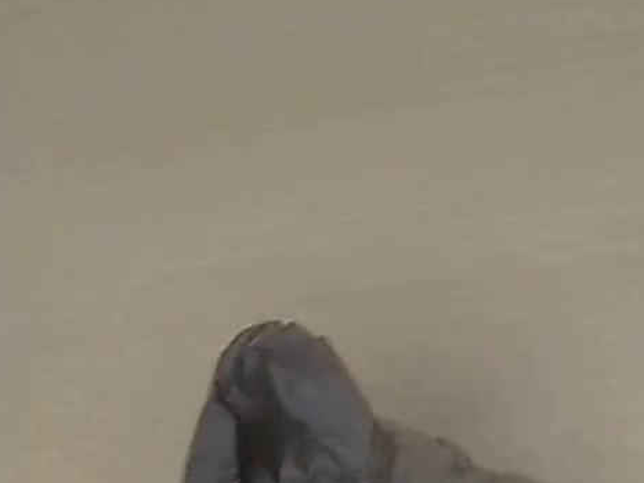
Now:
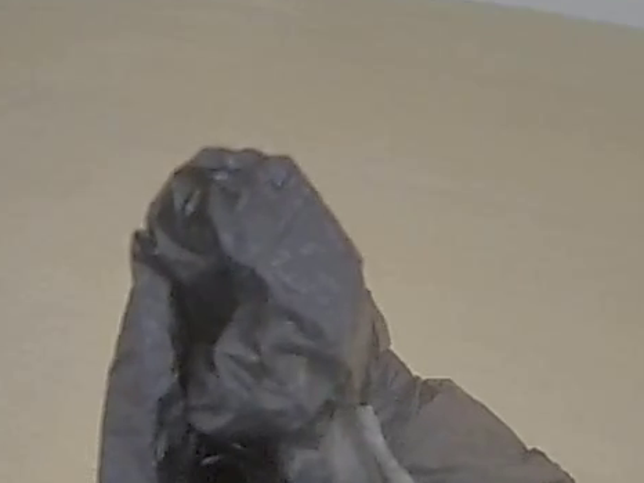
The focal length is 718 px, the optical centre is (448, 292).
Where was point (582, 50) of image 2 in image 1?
out of view
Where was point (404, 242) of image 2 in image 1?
[282, 95]
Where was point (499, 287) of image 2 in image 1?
[383, 103]
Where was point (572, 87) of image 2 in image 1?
out of view
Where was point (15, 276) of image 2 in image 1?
out of view
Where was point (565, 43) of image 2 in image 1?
out of view
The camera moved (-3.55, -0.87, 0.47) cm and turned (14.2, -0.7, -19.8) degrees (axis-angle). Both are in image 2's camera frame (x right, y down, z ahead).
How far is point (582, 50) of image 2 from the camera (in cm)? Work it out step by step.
In image 1: out of view, so can't triangulate
Depth ~ 55.7 cm
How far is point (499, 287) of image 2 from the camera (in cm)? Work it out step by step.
In image 1: (383, 103)
Lens distortion: small
Corrected for the turn = (383, 103) rotated by (-14.2, 0.7, 19.8) degrees = (429, 273)
Disparity in x = 429 - 499 = -70 px
Pixels from centre = 429 - 448 = -19 px
Depth = (focal length * move right - pixels from centre * move ahead) / disparity = (718 * (-3.55) - (-19) * 0.47) / (-70) = (-2548.9 - (-8.93)) / (-70) = -2539.97 / (-70) = 36.3 cm
